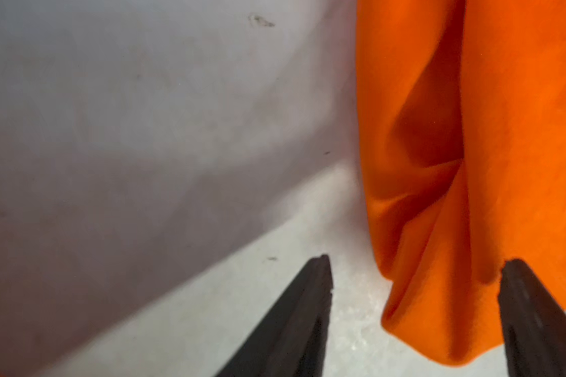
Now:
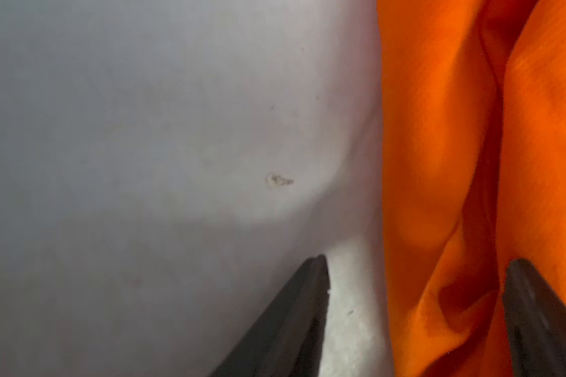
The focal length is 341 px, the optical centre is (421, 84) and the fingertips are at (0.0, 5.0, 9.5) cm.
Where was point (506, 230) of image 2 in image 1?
[463, 78]
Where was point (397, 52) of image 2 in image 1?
out of view
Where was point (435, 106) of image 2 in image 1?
out of view
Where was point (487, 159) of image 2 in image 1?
[457, 20]
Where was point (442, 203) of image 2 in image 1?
[405, 50]
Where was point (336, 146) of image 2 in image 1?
[315, 2]
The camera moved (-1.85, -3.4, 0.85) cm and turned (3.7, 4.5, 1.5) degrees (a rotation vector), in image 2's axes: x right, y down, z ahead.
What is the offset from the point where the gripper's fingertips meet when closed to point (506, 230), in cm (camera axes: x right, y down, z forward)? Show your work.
Match in image 1: (463, 78)
Lens distortion: small
With the camera's turn undone = (463, 78) rotated by (-3.7, -4.5, -1.5) degrees = (436, 99)
Disparity in y = 99 - 230 = -131 px
Pixels from centre = 99 - 84 = 15 px
Depth = (focal length * move down - pixels from centre * move ahead) / disparity = (341 * (-3.4) - 15 * 0.85) / (-131) = (-1159.4 - 12.75) / (-131) = -1172.15 / (-131) = 8.9 cm
Right of the camera ~ 2.2 cm
Down from the camera ~ 3.6 cm
Offset = (right, down, depth) - fingertips = (2.2, 3.6, 8.9) - (0.0, 5.0, 9.5) = (2.2, -1.4, -0.6) cm
Between the fingers? maybe
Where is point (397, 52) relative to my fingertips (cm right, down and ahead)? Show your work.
Match in image 1: out of view, so can't triangulate
Depth ~ 9.5 cm
Right of the camera = (x - centre x) * depth / focal length = (397 - 421) * 9.5 / 341 = -0.7 cm
Down from the camera = (y - centre y) * depth / focal length = (52 - 84) * 9.5 / 341 = -0.9 cm
Offset = (right, down, depth) - fingertips = (-0.7, -0.9, 9.5) - (0.0, 5.0, 9.5) = (-0.7, -5.9, 0.0) cm
Between the fingers? no
